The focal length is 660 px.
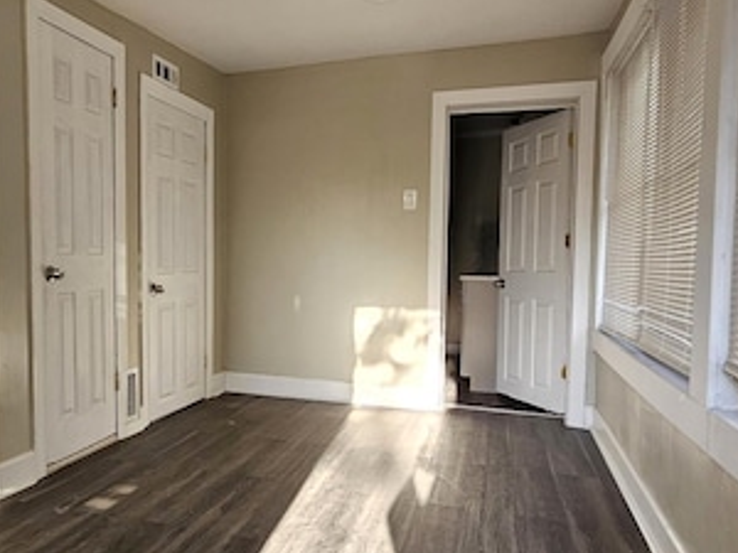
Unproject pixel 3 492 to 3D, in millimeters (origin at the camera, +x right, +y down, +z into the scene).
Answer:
(-1573, 938, 2572)

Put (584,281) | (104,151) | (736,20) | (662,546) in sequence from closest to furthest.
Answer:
(736,20) → (662,546) → (104,151) → (584,281)

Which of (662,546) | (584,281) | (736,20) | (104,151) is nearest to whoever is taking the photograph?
(736,20)

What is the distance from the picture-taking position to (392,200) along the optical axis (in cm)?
464

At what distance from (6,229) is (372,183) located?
2615 mm

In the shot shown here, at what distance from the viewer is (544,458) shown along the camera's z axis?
12.0ft

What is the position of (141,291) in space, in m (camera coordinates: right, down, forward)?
(-1.35, 0.09, 3.75)

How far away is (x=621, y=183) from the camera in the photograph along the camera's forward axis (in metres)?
3.72

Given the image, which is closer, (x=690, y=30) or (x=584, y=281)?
(x=690, y=30)

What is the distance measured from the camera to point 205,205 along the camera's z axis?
4527 millimetres

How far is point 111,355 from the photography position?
3.42m

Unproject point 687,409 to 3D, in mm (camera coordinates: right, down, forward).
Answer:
(934, 412, 2261)

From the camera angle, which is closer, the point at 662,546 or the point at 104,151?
the point at 662,546

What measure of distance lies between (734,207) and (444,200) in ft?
8.48

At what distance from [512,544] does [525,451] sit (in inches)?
50.4

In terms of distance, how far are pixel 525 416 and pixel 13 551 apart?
3306 mm

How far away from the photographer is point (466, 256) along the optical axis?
746 cm

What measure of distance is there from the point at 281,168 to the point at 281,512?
2.77 metres

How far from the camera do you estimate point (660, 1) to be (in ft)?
9.86

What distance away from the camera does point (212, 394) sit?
4.70 metres

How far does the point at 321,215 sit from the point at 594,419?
2.14 metres

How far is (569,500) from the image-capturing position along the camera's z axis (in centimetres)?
307
